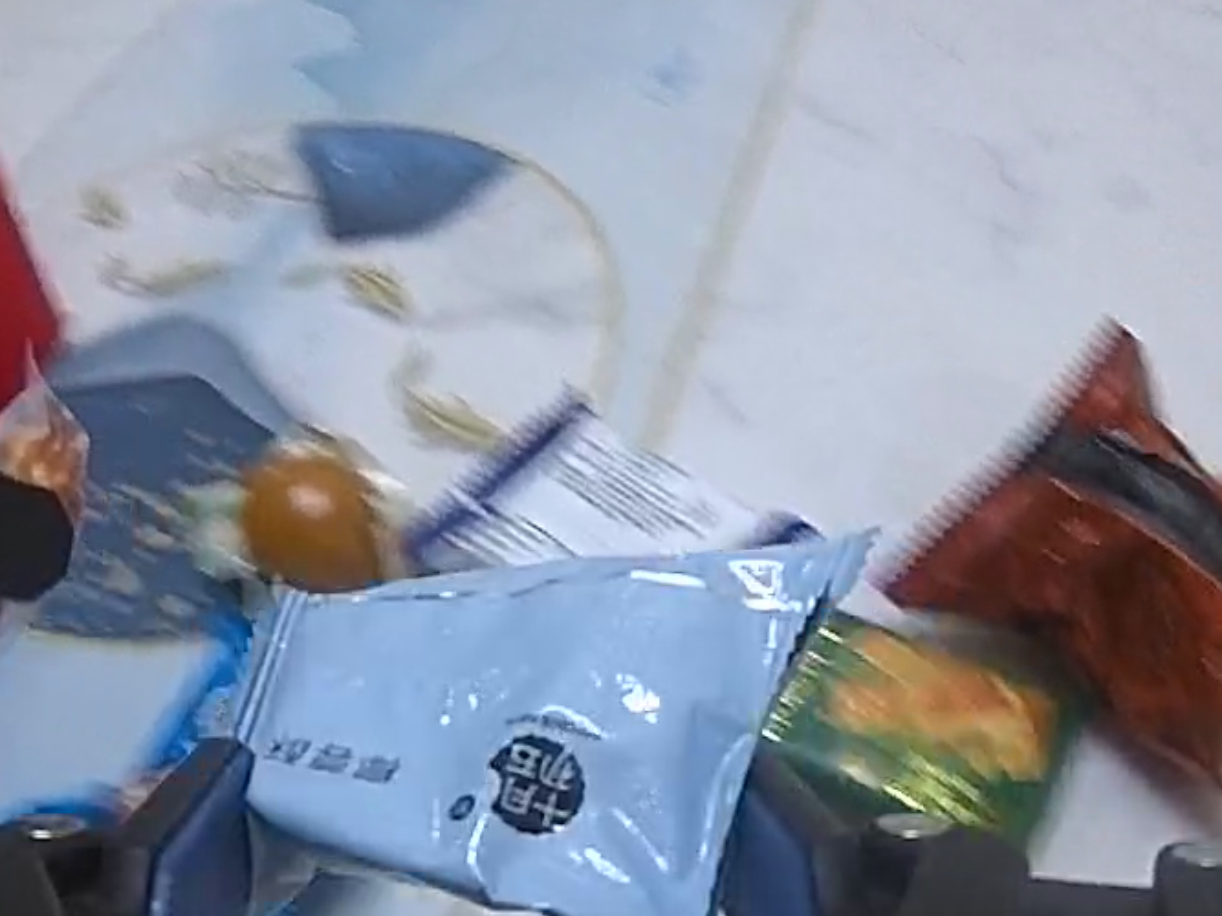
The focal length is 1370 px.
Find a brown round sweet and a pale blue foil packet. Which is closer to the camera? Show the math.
Brown round sweet: at (305, 502), depth ≈ 33.5 cm
Pale blue foil packet: at (517, 735), depth ≈ 13.8 cm
Depths: 13.8 < 33.5
Closer to the camera: pale blue foil packet
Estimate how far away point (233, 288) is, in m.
0.452
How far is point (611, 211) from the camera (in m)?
0.452
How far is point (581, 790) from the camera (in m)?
0.132
